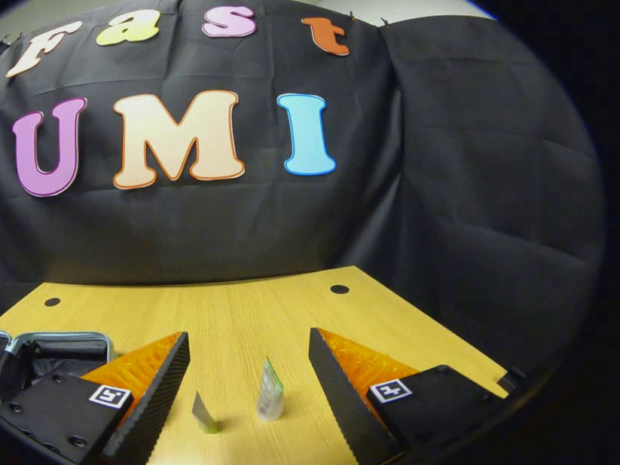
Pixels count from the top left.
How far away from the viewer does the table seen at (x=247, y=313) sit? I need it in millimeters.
Approx. 542 mm
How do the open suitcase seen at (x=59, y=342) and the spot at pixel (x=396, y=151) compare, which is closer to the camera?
The open suitcase seen at (x=59, y=342)
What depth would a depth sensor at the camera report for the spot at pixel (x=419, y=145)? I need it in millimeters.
Approx. 867 mm
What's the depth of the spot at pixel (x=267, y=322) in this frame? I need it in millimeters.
Approx. 513 mm
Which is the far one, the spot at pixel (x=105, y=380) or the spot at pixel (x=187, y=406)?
The spot at pixel (x=187, y=406)
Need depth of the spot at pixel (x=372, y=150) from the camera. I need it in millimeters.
Approx. 838 mm
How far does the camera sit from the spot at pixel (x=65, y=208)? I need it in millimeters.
Approx. 402 mm
